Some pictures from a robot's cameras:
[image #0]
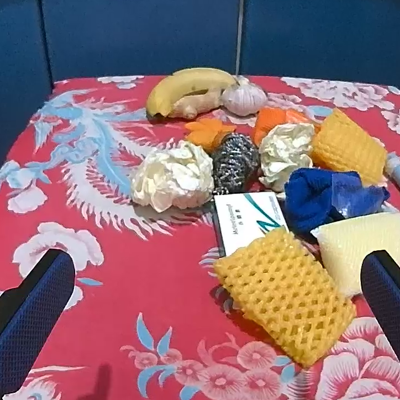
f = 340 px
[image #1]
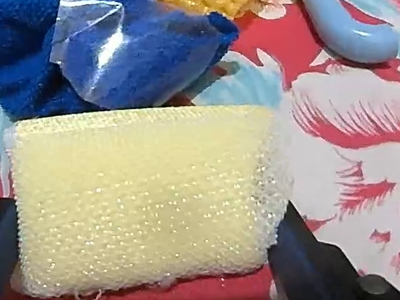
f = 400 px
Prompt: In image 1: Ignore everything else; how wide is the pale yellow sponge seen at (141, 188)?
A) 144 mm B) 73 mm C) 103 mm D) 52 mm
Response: D

